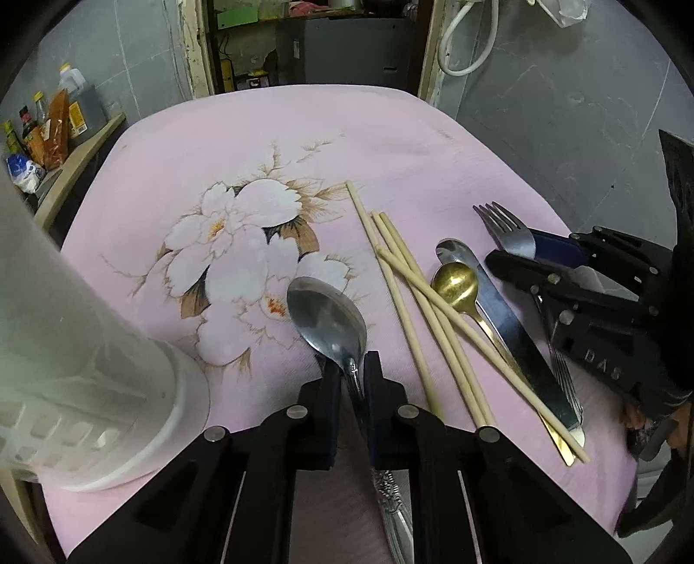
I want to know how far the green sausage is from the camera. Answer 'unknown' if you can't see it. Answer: unknown
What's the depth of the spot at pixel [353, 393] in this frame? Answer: 10.5 cm
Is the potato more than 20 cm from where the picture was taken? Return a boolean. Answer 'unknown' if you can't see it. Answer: unknown
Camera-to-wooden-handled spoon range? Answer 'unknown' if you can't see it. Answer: unknown
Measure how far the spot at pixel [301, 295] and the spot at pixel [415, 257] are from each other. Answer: 7.2 cm
